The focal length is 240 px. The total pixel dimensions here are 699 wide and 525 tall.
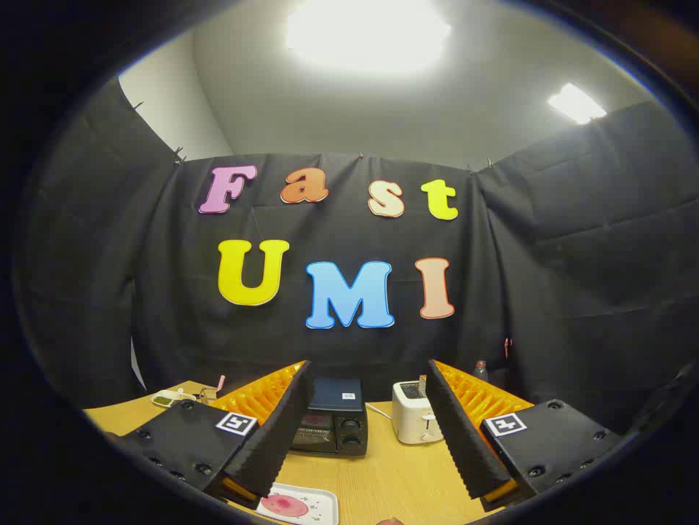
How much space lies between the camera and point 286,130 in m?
2.68

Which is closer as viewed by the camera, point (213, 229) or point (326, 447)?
point (326, 447)

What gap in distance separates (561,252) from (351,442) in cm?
98.5

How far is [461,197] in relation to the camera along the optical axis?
3.848 feet

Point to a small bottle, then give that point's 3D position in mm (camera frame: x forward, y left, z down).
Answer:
(480,370), at (557, -379, 363)

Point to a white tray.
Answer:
(301, 504)

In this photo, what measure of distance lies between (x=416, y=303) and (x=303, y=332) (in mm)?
482

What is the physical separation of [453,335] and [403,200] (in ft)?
2.55

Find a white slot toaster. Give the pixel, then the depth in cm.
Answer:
(416, 421), 40.5 cm

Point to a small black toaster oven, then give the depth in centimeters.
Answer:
(335,421), 38.2 centimeters

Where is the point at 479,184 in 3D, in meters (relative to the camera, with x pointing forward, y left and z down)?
(1.178, -0.742, -0.533)

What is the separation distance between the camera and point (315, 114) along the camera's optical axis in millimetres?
2390

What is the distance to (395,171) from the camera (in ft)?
3.97

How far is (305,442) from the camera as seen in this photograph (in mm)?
377

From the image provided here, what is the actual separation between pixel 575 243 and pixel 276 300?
1216mm

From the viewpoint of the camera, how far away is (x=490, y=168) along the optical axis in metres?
1.11

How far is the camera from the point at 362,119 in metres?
2.38

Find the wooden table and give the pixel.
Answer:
[399, 474]

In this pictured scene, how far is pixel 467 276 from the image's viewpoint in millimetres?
995

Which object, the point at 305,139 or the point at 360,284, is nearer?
the point at 360,284

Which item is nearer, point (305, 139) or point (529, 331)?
point (529, 331)

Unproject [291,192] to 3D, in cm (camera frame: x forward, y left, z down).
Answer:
(114.5, 30.0, -40.8)
